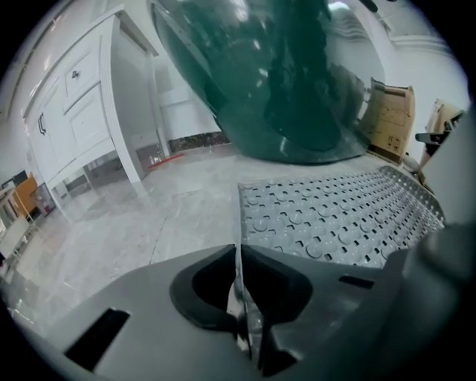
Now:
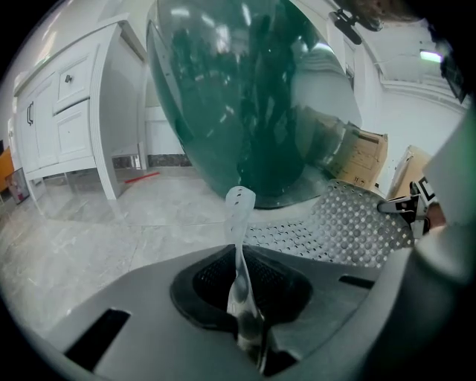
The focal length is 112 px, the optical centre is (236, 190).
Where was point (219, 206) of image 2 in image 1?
[259, 167]
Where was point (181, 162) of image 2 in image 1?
[204, 142]
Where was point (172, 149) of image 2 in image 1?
[194, 130]
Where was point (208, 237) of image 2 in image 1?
[262, 193]
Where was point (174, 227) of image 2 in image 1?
[213, 189]
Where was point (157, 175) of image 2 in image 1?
[181, 156]
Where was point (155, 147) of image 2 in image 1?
[175, 131]
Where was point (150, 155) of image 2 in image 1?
[171, 140]
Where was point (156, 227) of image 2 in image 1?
[190, 193]
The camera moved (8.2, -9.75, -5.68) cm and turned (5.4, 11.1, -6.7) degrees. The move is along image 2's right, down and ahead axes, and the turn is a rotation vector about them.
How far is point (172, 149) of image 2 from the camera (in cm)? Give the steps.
Match in image 1: (194, 130)
Lens distortion: too large to triangulate
Estimated depth ≈ 75.2 cm
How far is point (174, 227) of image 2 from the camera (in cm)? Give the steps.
Match in image 1: (213, 189)
Lens distortion: too large to triangulate
Estimated depth ≈ 30.7 cm
